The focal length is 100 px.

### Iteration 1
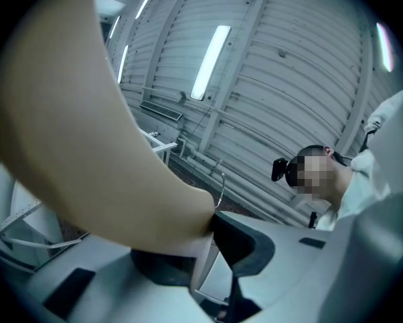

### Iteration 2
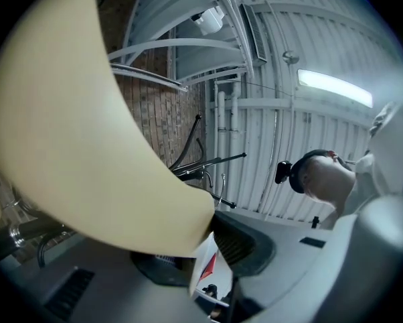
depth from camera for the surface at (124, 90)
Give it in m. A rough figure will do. about 0.5 metres
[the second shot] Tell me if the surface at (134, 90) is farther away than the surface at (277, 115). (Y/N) N
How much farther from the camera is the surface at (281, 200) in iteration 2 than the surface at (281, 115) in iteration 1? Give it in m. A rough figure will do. 0.3 metres
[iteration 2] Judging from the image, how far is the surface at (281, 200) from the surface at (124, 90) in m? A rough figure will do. about 2.4 metres
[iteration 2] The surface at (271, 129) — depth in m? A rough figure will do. about 1.3 metres
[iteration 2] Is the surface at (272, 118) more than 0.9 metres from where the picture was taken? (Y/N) Y
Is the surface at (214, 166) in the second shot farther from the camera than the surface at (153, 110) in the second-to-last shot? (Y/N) N
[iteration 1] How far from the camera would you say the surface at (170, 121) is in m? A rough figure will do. about 1.8 metres
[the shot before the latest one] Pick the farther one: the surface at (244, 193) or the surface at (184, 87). the surface at (184, 87)
